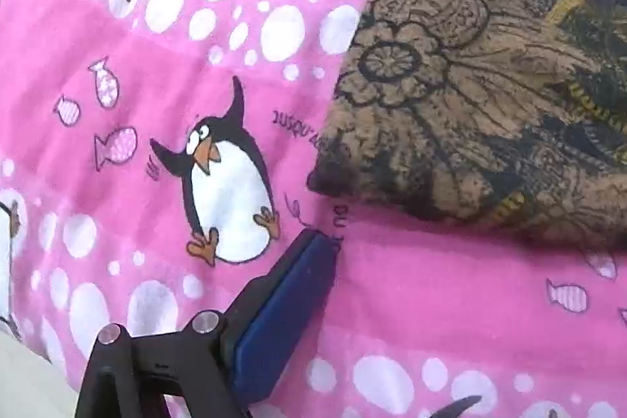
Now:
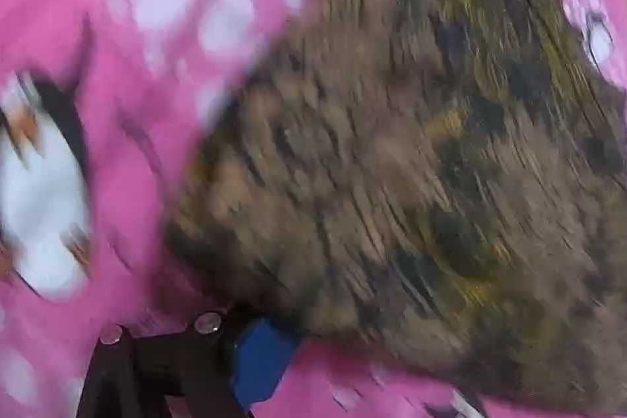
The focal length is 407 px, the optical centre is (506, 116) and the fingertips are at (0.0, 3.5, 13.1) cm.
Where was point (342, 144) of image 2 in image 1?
[425, 54]
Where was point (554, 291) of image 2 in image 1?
out of view
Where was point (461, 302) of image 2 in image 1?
out of view
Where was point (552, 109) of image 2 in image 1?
out of view
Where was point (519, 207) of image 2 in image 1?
out of view
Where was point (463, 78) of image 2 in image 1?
out of view
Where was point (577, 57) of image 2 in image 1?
out of view
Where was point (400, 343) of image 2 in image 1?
[569, 205]
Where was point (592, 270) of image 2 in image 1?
out of view
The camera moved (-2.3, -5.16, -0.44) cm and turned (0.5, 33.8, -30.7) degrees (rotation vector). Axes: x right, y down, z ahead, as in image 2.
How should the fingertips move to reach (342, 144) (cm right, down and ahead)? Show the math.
Same point in image 1: (425, 54)
Lens distortion: small
With the camera's turn undone = (425, 54) rotated by (-0.5, -33.8, 30.7) degrees = (183, -84)
Disparity in y = -84 − 144 = -228 px
Pixels from centre = -84 − 116 = -200 px
Depth = (focal length × move down − pixels from centre × move ahead) / disparity = (407 × (-5.16) − (-200) × (-0.44)) / (-228) = (-2100.12 − 88) / (-228) = -2188.12 / (-228) = 9.6 cm
Right of the camera ≈ -4.1 cm
Down from the camera ≈ 0.7 cm
From the fingertips = (right, down, depth) − fingertips = (-4.1, 0.7, 9.6) − (0.0, 3.5, 13.1) = (-4.1, -2.8, -3.5) cm
Between the fingers? no
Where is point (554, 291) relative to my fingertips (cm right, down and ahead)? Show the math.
Same point in image 1: out of view, so can't triangulate
Depth by eye ≈ 21.4 cm
Right of the camera ≈ 2.7 cm
Down from the camera ≈ 9.9 cm
From the fingertips = (right, down, depth) − fingertips = (2.7, 9.9, 21.4) − (0.0, 3.5, 13.1) = (2.7, 6.4, 8.3) cm
Between the fingers? no
